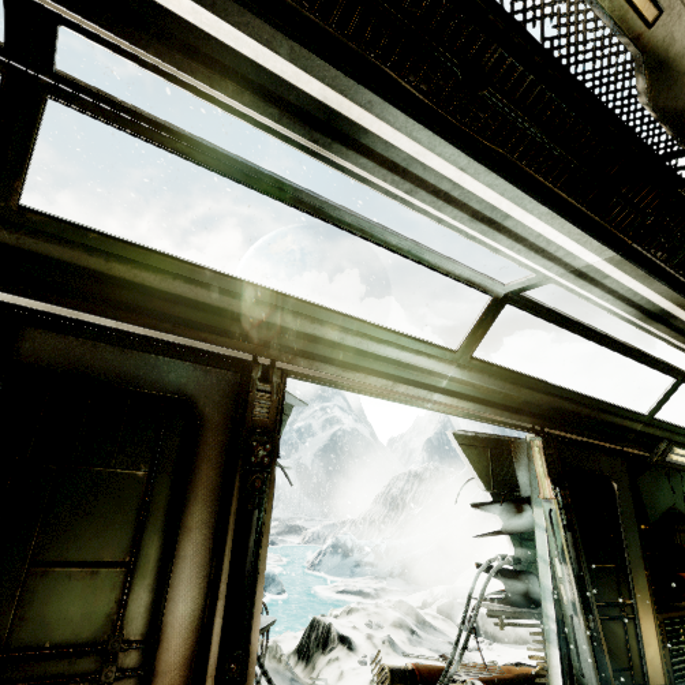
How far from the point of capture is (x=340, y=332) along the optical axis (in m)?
3.41

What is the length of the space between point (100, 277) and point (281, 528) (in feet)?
99.9

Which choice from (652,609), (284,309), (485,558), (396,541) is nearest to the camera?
(284,309)

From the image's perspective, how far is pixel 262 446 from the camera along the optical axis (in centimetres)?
296

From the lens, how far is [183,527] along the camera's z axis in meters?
2.77

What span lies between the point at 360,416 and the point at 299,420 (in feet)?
55.8

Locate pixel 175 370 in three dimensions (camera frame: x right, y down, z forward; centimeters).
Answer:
(-114, 18, 292)

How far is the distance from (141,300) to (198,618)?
195cm

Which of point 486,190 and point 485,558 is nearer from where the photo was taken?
point 486,190

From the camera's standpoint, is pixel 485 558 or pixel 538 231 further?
pixel 485 558

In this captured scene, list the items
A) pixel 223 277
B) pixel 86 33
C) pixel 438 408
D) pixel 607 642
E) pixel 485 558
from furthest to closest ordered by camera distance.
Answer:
pixel 485 558 > pixel 607 642 > pixel 438 408 > pixel 223 277 > pixel 86 33

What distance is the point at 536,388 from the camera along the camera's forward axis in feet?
15.7

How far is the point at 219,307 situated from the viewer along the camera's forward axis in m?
2.91

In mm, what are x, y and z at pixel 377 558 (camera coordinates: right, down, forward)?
(1323, 8549, 18426)

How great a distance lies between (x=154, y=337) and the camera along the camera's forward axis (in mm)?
2850

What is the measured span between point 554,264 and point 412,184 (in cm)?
146

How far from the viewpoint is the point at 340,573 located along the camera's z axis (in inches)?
697

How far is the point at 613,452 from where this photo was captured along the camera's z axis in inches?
236

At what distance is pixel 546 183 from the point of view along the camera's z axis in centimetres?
256

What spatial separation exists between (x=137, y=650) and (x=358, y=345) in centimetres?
235

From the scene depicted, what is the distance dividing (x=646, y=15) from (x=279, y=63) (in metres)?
1.82

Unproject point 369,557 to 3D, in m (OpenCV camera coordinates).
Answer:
(1.00, 8.52, 18.45)

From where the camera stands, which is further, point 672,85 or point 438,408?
point 438,408
